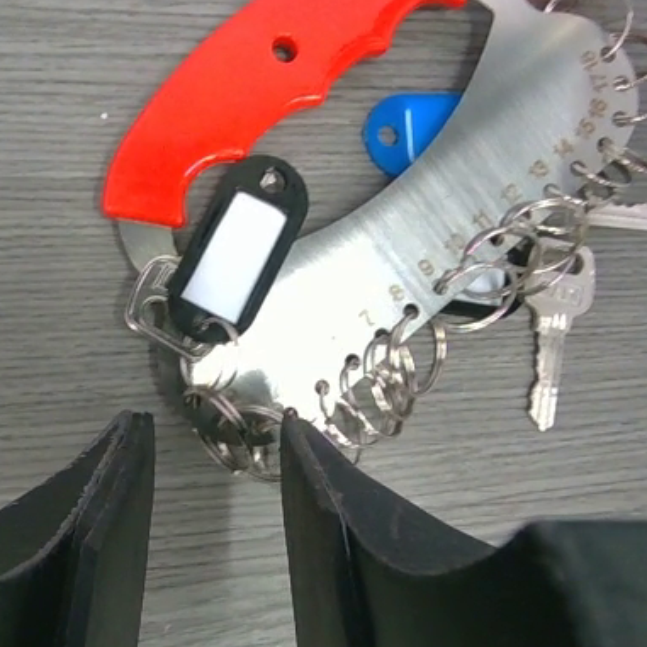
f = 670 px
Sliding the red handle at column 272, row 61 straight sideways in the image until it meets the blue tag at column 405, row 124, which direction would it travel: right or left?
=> right
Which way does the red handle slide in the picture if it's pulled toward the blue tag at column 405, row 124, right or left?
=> right
